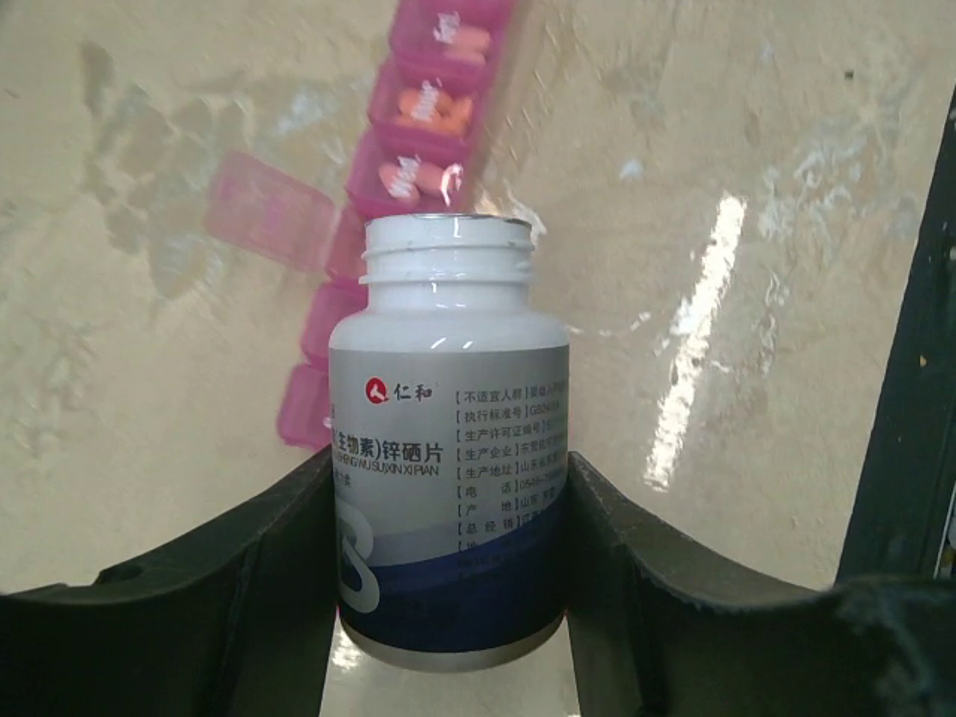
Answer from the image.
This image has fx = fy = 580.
Which one is deeper in the image, the pink translucent organiser strip seen at (413, 163) or the small white bottle seen at (450, 374)? Reply in plain English.
=> For the small white bottle seen at (450, 374) versus the pink translucent organiser strip seen at (413, 163), the deeper object is the pink translucent organiser strip.
How big is the small white bottle seen at (450, 374) along its longest side? Reply in plain English.
=> The real-world length of the small white bottle seen at (450, 374) comes to approximately 0.086m.
Would you mind estimating how wide the small white bottle seen at (450, 374) is? Reply in plain English.
=> Measured across, the small white bottle seen at (450, 374) comes to 0.047m.
